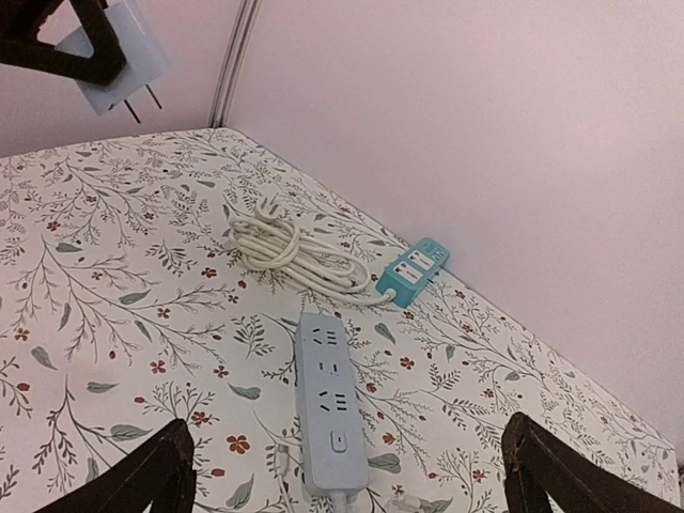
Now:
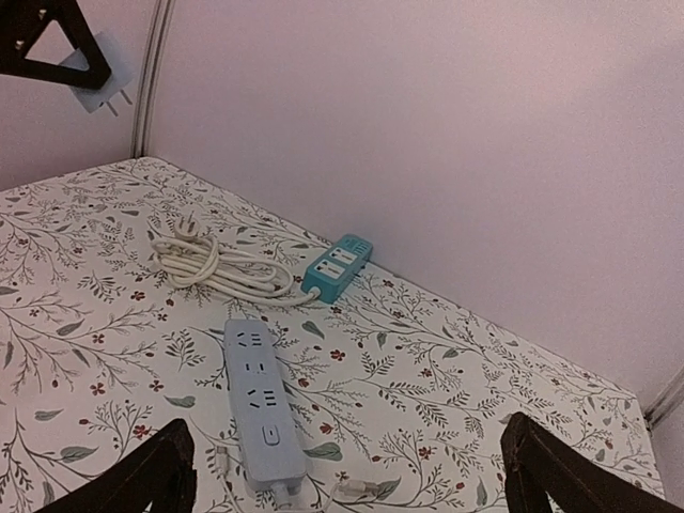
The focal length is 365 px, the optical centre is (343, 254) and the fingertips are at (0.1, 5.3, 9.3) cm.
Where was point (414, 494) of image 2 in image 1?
out of view
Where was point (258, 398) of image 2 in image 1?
[329, 400]
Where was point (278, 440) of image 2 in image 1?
[345, 448]
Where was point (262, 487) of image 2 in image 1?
[319, 493]
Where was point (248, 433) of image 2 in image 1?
[315, 436]
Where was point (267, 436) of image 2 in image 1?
[334, 442]
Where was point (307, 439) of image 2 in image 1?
[369, 448]
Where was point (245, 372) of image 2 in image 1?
[318, 371]
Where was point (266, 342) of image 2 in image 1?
[341, 342]
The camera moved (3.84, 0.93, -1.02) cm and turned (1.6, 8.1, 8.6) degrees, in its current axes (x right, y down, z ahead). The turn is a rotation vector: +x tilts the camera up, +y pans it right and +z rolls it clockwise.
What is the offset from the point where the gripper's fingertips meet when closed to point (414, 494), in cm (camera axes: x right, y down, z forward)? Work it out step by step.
In image 1: out of view, so can't triangulate
Depth ≈ 26.0 cm
Right of the camera ≈ 6.0 cm
Down from the camera ≈ 20.4 cm
Offset = (right, down, depth) − fingertips = (6.0, 20.4, 26.0) − (0.1, 5.3, 9.3) = (5.9, 15.1, 16.7) cm
Between the fingers? no
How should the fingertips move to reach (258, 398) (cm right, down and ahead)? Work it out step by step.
In image 1: (329, 400)
Lens distortion: too large to triangulate
Depth ≈ 27.8 cm
Right of the camera ≈ -7.0 cm
Down from the camera ≈ 11.8 cm
Offset = (right, down, depth) − fingertips = (-7.0, 11.8, 27.8) − (0.1, 5.3, 9.3) = (-7.1, 6.5, 18.5) cm
Between the fingers? no
